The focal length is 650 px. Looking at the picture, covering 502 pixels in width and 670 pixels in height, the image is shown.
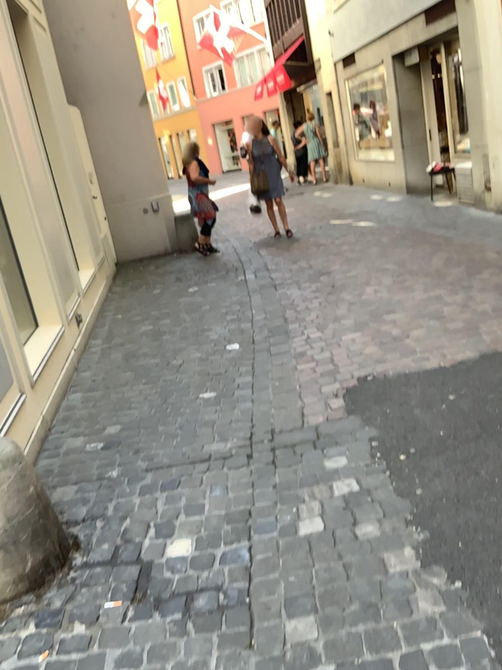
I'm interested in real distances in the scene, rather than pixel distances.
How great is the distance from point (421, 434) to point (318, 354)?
4.36 feet

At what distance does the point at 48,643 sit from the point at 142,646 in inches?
11.9

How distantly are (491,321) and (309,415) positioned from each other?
1468mm

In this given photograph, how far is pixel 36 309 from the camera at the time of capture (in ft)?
13.9

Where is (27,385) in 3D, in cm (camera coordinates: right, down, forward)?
(-111, 25, 326)

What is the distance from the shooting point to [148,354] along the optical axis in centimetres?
469

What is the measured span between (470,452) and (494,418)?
290 mm

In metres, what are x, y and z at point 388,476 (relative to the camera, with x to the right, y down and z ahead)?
(0.54, 0.55, 2.53)

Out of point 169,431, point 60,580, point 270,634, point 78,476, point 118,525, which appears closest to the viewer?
point 270,634

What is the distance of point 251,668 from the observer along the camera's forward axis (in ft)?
5.78

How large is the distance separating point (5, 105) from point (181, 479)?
10.3 ft

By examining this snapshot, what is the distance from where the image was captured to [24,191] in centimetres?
446

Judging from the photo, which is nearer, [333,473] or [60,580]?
[60,580]

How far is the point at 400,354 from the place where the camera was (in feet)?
12.3

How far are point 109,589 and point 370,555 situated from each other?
0.87 meters

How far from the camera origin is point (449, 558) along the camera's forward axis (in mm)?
2004

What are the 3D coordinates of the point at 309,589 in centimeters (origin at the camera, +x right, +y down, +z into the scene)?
(18, 79, 202)

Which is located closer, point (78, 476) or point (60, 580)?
point (60, 580)

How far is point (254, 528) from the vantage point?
2387mm

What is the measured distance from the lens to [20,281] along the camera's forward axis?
4.09m

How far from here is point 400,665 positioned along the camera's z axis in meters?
1.67

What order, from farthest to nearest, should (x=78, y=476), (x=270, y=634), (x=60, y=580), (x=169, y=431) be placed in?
(x=169, y=431) > (x=78, y=476) > (x=60, y=580) > (x=270, y=634)

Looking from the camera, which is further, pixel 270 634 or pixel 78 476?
pixel 78 476
